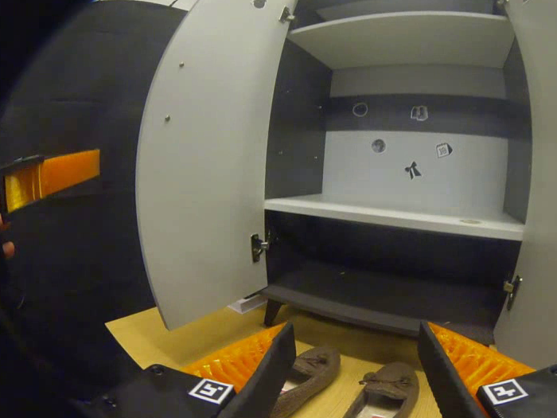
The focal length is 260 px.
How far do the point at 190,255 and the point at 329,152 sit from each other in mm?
499

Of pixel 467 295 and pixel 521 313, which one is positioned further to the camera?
pixel 467 295

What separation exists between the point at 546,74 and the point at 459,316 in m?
0.467

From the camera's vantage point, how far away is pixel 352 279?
20.94 inches

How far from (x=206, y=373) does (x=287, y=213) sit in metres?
0.492

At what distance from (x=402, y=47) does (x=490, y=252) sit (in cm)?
59.8

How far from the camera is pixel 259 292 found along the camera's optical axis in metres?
0.496

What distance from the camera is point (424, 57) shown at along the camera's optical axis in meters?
0.446

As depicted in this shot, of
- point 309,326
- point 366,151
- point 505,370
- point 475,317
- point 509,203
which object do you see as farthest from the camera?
point 366,151

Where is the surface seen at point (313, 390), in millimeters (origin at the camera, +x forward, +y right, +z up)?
(280, 24, -296)

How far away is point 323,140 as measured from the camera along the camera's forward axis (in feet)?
2.239

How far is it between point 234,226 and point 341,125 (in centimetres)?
44.7

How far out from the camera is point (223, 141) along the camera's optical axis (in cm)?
40.1

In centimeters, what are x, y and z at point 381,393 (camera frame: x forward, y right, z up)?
(23.8, 11.3, -28.7)

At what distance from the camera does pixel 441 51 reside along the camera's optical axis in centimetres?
38.9

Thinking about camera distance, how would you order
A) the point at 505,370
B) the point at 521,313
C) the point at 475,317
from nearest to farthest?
1. the point at 505,370
2. the point at 521,313
3. the point at 475,317

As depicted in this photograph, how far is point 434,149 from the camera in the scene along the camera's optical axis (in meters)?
0.525

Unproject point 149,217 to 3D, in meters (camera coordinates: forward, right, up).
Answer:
(0.316, -0.179, -0.011)

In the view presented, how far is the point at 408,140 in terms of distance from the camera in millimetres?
563

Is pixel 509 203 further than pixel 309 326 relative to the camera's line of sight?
No

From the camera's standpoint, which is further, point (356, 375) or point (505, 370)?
point (356, 375)

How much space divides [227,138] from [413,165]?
45.0 centimetres

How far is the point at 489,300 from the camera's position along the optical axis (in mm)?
341
